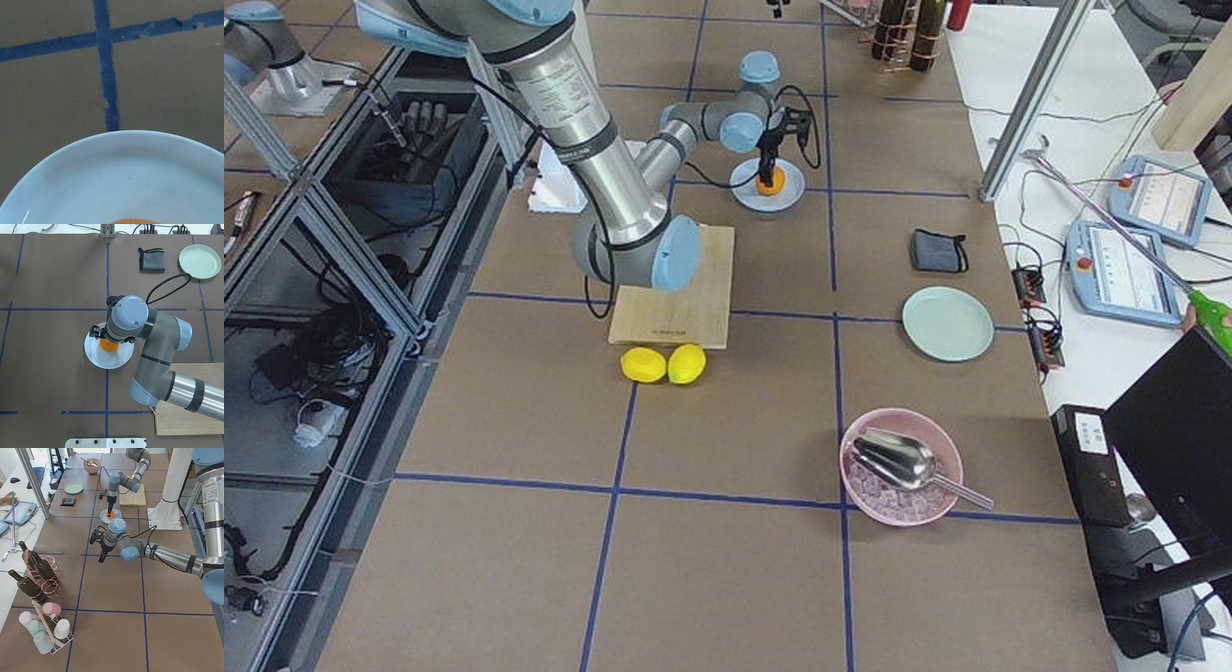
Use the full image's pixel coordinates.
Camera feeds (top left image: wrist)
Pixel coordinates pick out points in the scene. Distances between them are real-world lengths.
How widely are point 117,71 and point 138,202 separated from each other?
85mm

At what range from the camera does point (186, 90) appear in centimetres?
20.5

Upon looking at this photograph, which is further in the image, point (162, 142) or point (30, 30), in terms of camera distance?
point (30, 30)

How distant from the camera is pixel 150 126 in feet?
0.674

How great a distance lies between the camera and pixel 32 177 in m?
0.195

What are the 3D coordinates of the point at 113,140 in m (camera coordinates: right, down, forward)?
(0.001, 0.017, 0.193)

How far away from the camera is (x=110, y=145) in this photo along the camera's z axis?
7.66 inches

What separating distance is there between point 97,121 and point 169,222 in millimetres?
77

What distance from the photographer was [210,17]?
0.209 meters

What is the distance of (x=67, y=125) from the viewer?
214 mm

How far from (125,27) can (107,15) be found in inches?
0.60

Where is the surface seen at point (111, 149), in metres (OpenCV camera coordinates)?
(0.000, 0.023, 0.196)

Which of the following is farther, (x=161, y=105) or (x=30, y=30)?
(x=30, y=30)

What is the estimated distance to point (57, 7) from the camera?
8.91 inches

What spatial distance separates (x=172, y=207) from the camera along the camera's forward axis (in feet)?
0.638

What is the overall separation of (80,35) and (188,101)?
0.085 metres

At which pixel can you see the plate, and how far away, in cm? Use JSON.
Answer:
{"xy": [140, 174], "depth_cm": 19.9}
